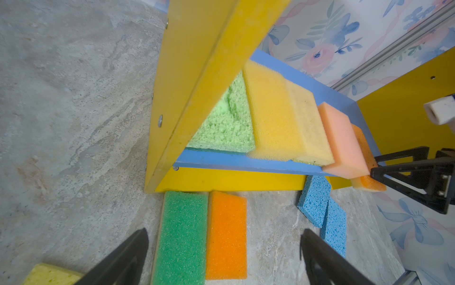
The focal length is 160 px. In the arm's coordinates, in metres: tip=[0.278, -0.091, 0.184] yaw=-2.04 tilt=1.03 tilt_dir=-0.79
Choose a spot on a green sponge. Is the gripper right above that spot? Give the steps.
Green sponge: pixel (179, 263)
Spot straight below the gripper: (168, 237)
Offset right in the picture ≈ 0.018 m
Offset up in the picture ≈ -0.028 m
Picture right, in the arm's axes = (cos(yaw), sin(yaw)) = (cos(-2.04), sin(-2.04)) = (-0.452, -0.892)
Picture up, in the arm's axes = (-sin(yaw), cos(yaw)) = (0.892, -0.452)
Move = offset right × picture right + offset up × picture up = 0.018 × (-0.452, -0.892) + (-0.028) × (0.892, -0.452) = (-0.033, -0.003) m
New position = tip + move = (0.278, -0.091) + (-0.033, -0.003) = (0.245, -0.094) m
Length of the move = √((-0.033)² + (-0.003)²) = 0.033 m
Lined up (within 0.02 m)? 0.033 ≥ 0.02, so no
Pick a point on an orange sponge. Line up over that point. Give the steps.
Orange sponge: pixel (226, 230)
Spot straight below the gripper: (168, 237)
Offset right in the picture ≈ 0.091 m
Offset up in the picture ≈ 0.010 m
Picture right, in the arm's axes = (cos(yaw), sin(yaw)) = (cos(-2.04), sin(-2.04)) = (-0.452, -0.892)
Picture up, in the arm's axes = (-sin(yaw), cos(yaw)) = (0.892, -0.452)
Move = offset right × picture right + offset up × picture up = 0.091 × (-0.452, -0.892) + 0.010 × (0.892, -0.452) = (-0.032, -0.086) m
New position = tip + move = (0.278, -0.091) + (-0.032, -0.086) = (0.246, -0.177) m
Length of the move = √((-0.032)² + (-0.086)²) = 0.092 m
Lined up already (within 0.02 m)? 0.092 ≥ 0.02, so no
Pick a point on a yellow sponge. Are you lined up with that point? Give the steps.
Yellow sponge: pixel (46, 274)
Spot straight below the gripper: (168, 237)
Offset right in the picture ≈ -0.113 m
Offset up in the picture ≈ -0.029 m
Picture right, in the arm's axes = (cos(yaw), sin(yaw)) = (cos(-2.04), sin(-2.04)) = (-0.452, -0.892)
Picture up, in the arm's axes = (-sin(yaw), cos(yaw)) = (0.892, -0.452)
Move = offset right × picture right + offset up × picture up = -0.113 × (-0.452, -0.892) + (-0.029) × (0.892, -0.452) = (0.025, 0.114) m
New position = tip + move = (0.278, -0.091) + (0.025, 0.114) = (0.303, 0.023) m
Length of the move = √(0.025² + 0.114²) = 0.117 m
Lined up (within 0.02 m)? 0.117 ≥ 0.02, so no
